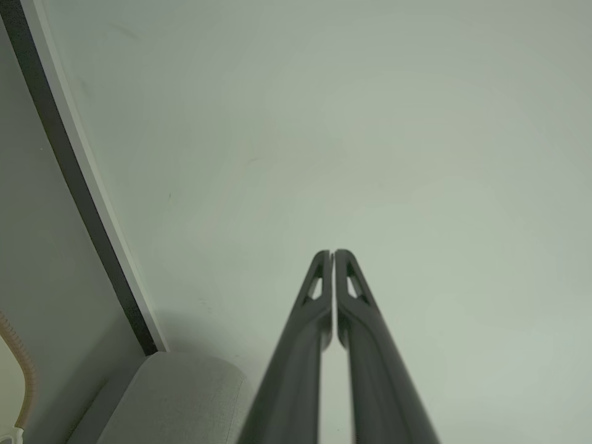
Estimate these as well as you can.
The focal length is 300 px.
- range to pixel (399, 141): 53.6 centimetres.
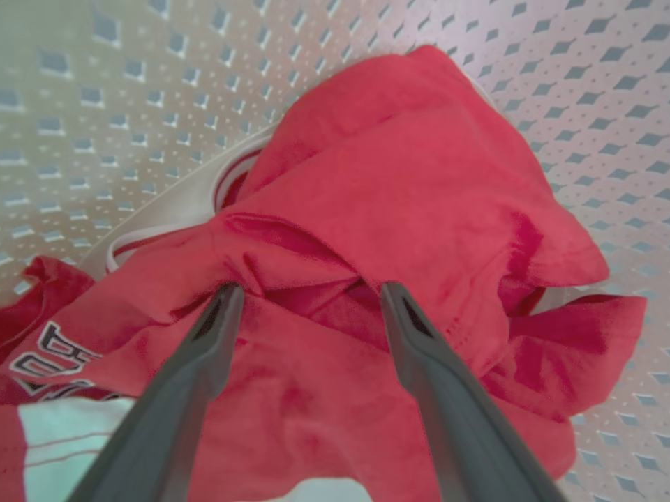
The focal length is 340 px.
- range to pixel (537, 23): 13.7 centimetres.
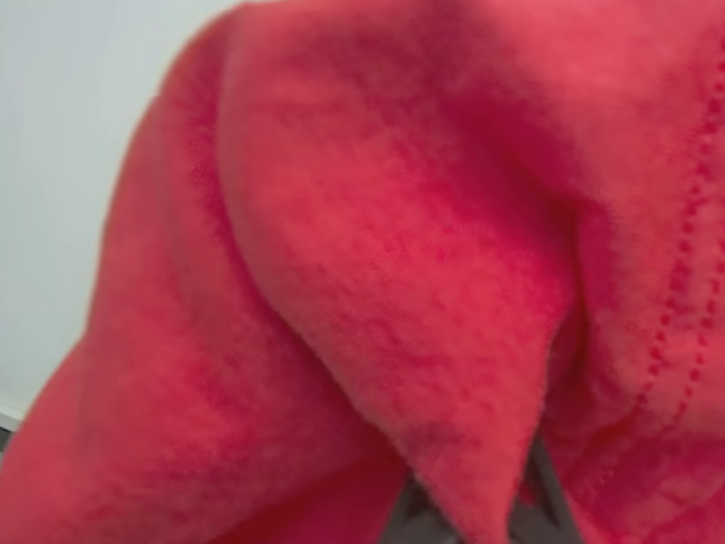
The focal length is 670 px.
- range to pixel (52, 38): 76.6 centimetres.
